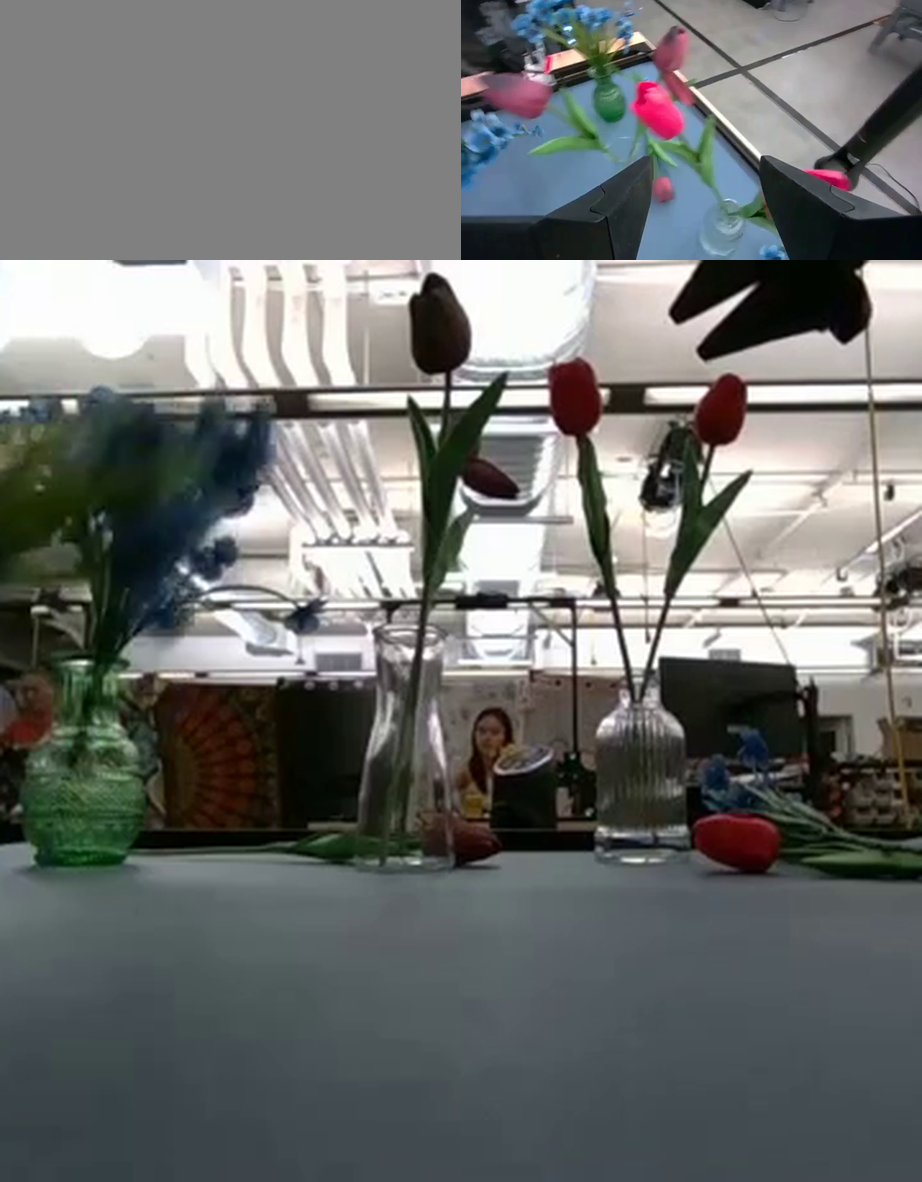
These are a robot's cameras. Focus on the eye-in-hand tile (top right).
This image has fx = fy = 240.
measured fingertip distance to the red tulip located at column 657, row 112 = 66 millimetres.
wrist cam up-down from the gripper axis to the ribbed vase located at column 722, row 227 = 182 millimetres down.
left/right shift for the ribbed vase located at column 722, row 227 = 32 millimetres to the right.
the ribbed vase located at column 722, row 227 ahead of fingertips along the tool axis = 153 millimetres.
